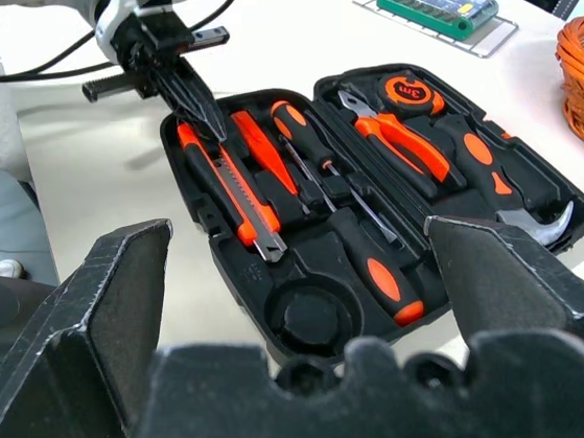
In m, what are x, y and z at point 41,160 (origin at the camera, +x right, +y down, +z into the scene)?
(-0.204, -0.048, 0.323)

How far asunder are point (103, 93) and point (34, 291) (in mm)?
233

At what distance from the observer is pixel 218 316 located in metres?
0.258

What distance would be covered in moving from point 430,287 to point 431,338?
0.032 m

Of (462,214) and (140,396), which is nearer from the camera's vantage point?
(140,396)

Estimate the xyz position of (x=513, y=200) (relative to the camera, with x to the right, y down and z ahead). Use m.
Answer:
(0.171, -0.015, 0.327)

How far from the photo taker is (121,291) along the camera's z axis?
0.066 meters

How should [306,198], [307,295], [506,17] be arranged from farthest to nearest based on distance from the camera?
[506,17] → [306,198] → [307,295]

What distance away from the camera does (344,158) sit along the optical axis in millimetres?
336

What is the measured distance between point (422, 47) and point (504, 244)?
53.3cm

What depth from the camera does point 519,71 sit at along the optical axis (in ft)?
1.717

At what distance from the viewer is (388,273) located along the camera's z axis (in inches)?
10.62

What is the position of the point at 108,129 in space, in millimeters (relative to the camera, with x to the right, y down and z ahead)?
(-163, -80, 356)

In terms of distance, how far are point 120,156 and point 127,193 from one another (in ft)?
0.146

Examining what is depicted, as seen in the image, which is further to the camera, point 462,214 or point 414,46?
point 414,46

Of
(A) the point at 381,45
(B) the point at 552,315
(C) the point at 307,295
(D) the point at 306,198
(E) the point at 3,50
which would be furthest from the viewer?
(A) the point at 381,45

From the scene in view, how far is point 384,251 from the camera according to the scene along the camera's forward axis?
0.283 meters

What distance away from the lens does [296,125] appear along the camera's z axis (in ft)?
1.163

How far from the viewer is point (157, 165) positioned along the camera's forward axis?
335 mm

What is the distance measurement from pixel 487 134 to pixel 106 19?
325mm

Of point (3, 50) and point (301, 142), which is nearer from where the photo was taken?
point (301, 142)

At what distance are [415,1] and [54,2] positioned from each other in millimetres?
456

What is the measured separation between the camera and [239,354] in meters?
0.050
